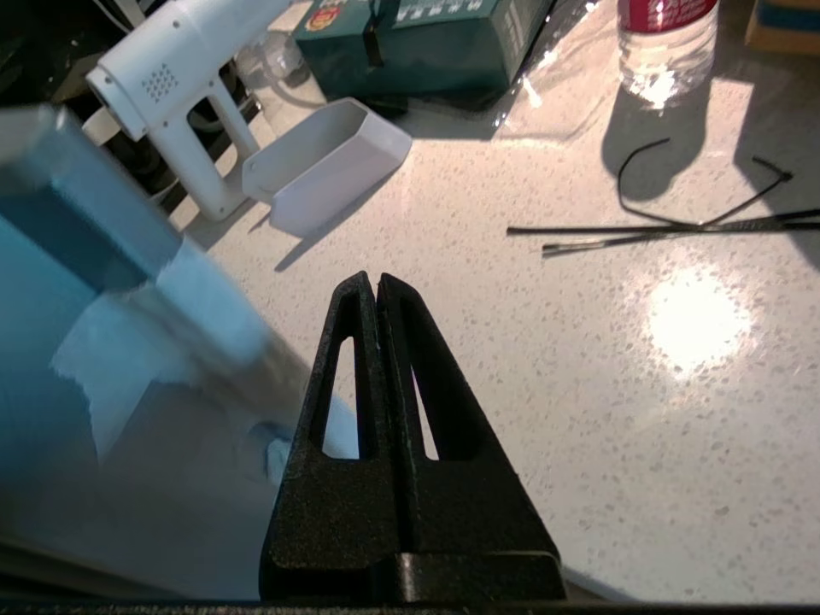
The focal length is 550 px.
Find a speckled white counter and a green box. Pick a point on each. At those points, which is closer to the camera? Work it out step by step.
Speckled white counter: at (548, 410), depth ≈ 33.8 cm
Green box: at (420, 35), depth ≈ 52.5 cm
Compare the depths: 33.8 < 52.5
Closer: speckled white counter
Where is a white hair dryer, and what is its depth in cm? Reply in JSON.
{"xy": [181, 78], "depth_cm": 52.5}
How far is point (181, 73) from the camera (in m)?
0.52
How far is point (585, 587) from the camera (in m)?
0.28
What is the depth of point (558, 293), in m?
0.38
